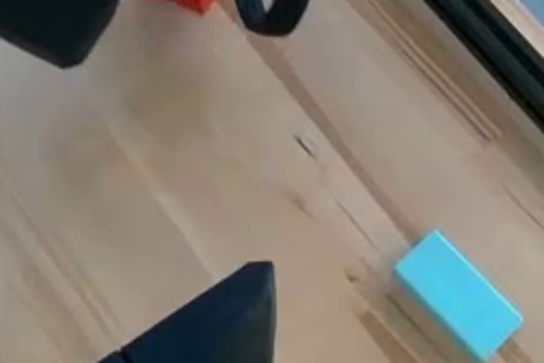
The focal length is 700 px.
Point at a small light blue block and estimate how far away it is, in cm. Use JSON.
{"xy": [439, 273], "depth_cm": 33.7}
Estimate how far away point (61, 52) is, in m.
0.268
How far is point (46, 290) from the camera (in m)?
0.336
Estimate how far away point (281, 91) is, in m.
0.378
